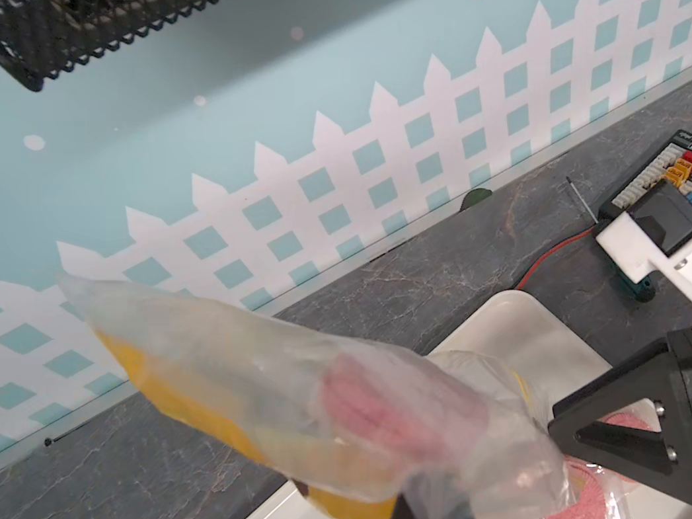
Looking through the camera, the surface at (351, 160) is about 46.4 cm away.
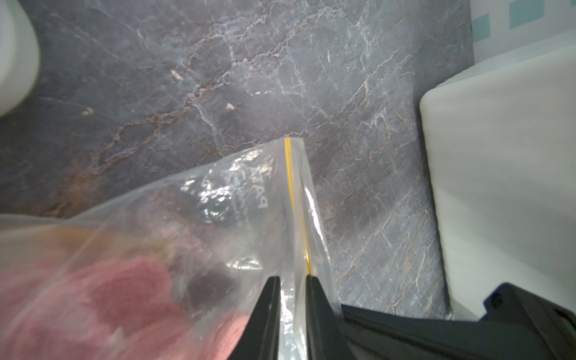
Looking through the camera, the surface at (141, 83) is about 9.7 cm away.
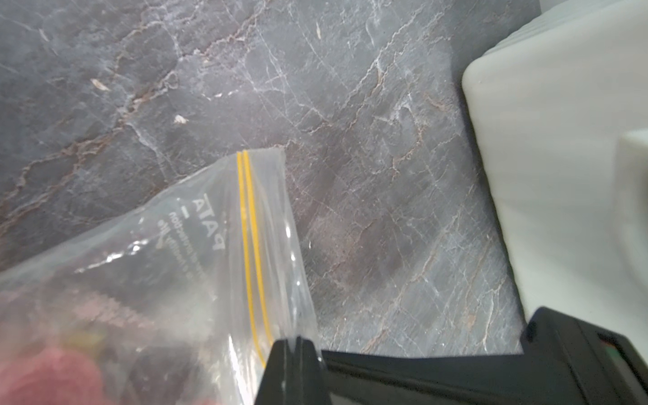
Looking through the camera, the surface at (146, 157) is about 11.1 cm away.
